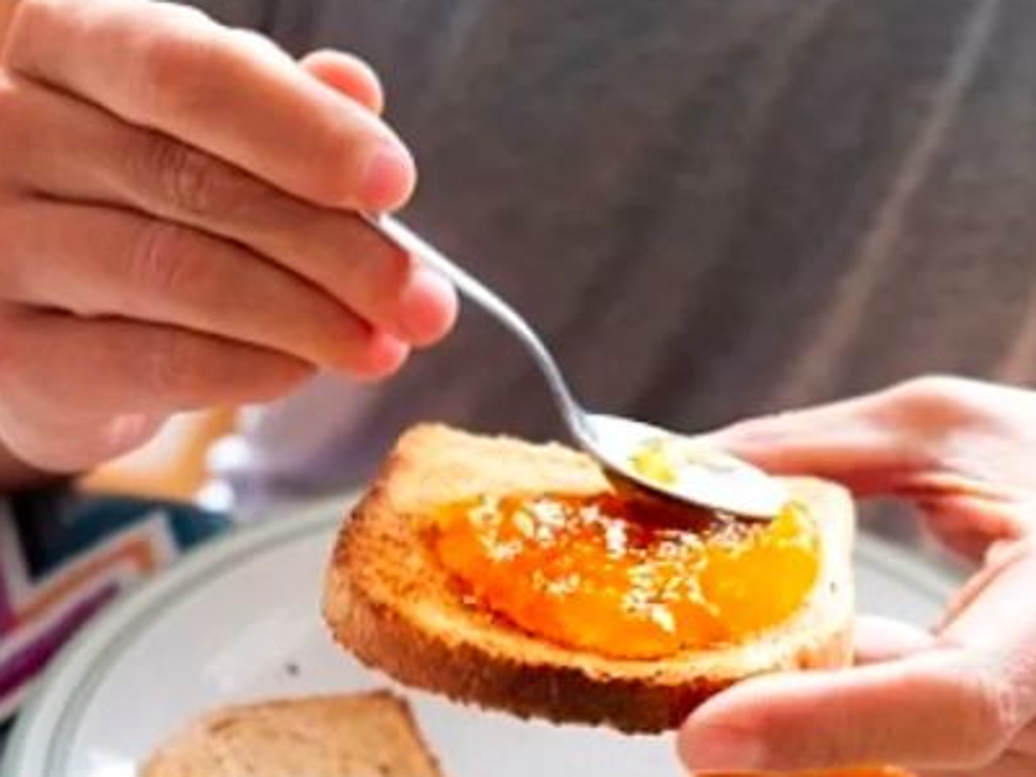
The metal spoon seen at column 615, row 433 has a depth from the camera of 70.2cm.
